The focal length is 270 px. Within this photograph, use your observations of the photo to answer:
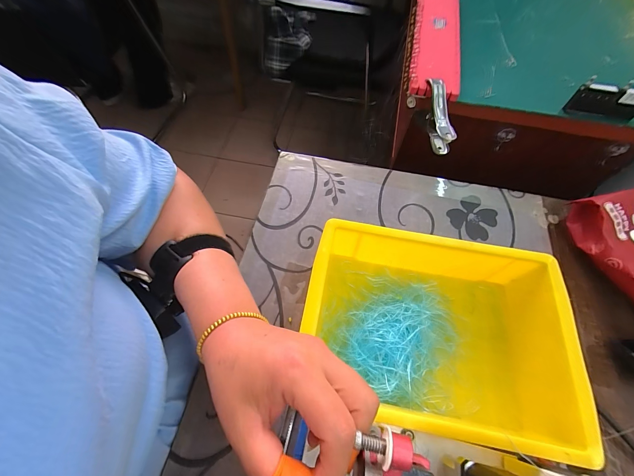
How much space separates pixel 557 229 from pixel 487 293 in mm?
157

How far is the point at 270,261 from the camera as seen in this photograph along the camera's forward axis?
0.357m

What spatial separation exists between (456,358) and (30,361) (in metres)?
0.345

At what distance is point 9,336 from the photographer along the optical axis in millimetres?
136

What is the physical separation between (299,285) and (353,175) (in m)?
0.195

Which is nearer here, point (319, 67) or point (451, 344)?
point (451, 344)

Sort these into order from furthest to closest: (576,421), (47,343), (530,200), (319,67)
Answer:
(319,67), (530,200), (576,421), (47,343)

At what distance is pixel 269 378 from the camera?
16.5 cm

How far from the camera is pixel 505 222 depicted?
391 millimetres

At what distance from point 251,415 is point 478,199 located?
15.95 inches

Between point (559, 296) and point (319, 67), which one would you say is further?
point (319, 67)

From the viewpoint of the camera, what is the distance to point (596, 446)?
21.1cm

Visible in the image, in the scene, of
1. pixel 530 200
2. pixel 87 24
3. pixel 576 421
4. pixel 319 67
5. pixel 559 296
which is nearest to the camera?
pixel 576 421

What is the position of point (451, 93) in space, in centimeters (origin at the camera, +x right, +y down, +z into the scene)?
(19.0, -20.4, 38.6)

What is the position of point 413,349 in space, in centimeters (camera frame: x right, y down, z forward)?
(9.9, 11.4, 28.0)

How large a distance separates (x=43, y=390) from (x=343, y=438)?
156 mm

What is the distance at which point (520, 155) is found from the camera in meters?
0.480

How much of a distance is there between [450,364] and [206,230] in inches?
11.64

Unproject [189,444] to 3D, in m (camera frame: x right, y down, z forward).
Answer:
(-0.123, 0.199, 0.264)

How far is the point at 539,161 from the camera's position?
48.2 cm

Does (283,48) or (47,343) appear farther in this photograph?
(283,48)

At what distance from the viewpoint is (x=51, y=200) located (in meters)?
0.154

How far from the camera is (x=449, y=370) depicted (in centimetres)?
29.2
